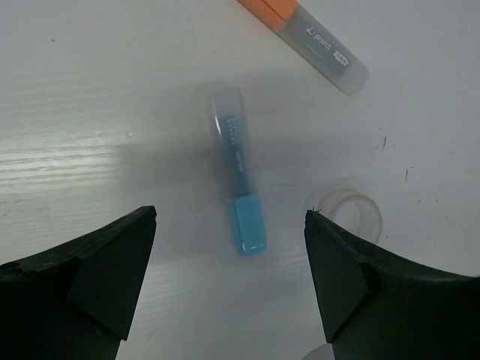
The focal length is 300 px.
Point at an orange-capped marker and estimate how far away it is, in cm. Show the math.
Pixel: (286, 16)
Edge pixels: (295, 49), (319, 22)
Size in the image = √((319 − 295)² + (49 − 22)²) = 36 px
Real size ≈ 2.4 cm
Depth = focal length × real size ÷ size in the image = 300 × 2.4 ÷ 36 = 20.0 cm
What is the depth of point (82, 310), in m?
0.08
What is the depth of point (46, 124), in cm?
17.7
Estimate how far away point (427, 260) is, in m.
0.27
